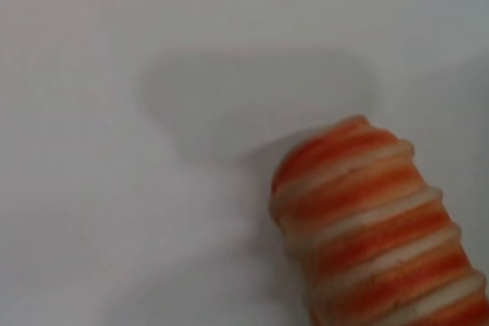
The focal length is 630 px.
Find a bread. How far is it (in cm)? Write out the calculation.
Location: (385, 240)
Endpoints: (306, 292), (450, 218)
Span in pixels = √((450 - 306)² + (292 - 218)²) = 162 px
Real span ≈ 5.8 cm
Distance from the camera = focal length × real span / span in pixels = 630 × 5.8 / 162 = 22.6 cm
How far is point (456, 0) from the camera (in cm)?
29.6
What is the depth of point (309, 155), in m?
0.23
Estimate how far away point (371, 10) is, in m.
0.29
